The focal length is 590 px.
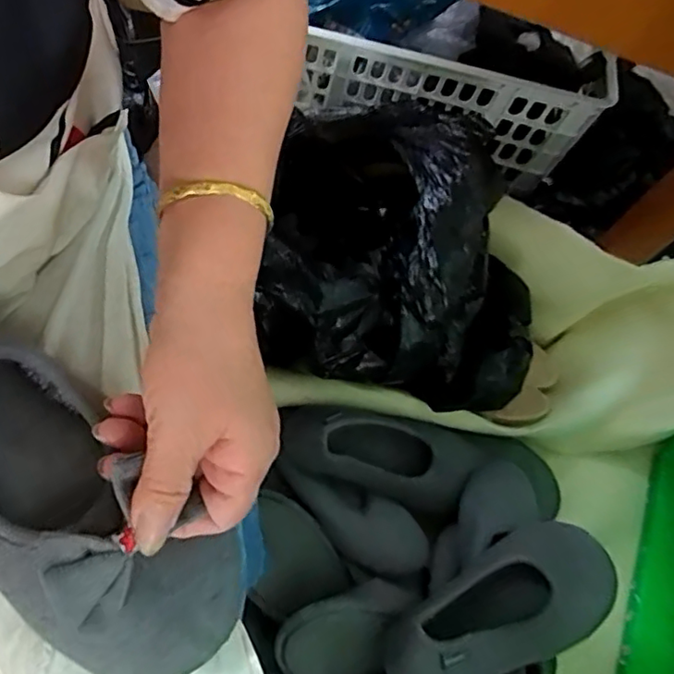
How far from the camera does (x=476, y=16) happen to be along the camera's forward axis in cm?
87.6

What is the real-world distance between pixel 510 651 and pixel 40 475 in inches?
18.56

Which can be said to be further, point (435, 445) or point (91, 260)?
point (435, 445)

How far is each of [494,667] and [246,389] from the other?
1.509ft

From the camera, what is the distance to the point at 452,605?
61.5 centimetres

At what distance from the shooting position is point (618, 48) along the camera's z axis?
0.541 meters

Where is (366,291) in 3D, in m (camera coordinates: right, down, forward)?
(0.026, -0.051, 0.626)

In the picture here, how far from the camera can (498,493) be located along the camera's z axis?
733 millimetres

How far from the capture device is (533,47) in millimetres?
874

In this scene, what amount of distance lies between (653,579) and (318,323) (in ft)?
1.778

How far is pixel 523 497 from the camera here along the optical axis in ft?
2.441

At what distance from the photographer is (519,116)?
0.860 meters

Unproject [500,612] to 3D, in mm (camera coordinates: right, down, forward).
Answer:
(140, 242, 626)

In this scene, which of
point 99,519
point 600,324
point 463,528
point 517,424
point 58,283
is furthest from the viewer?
point 600,324

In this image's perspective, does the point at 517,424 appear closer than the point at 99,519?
No

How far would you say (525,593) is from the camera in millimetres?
647

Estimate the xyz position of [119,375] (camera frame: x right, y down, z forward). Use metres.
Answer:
(-0.134, 0.023, 0.355)

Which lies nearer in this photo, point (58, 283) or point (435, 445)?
point (58, 283)

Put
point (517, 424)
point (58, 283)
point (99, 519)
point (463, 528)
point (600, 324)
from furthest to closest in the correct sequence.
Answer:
point (600, 324)
point (517, 424)
point (463, 528)
point (58, 283)
point (99, 519)

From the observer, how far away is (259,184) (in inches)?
11.28

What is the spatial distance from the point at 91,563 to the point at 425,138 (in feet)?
1.829

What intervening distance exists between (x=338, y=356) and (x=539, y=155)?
1.626 feet

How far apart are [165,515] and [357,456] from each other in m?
0.443
